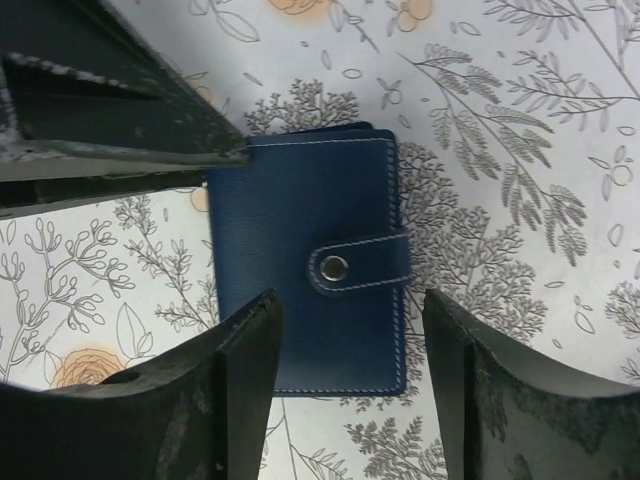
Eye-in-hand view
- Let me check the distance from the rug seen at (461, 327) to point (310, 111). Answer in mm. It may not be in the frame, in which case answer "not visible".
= not visible
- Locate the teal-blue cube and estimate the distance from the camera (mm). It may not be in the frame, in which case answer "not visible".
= not visible
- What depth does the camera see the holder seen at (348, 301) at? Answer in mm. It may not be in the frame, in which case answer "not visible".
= 166
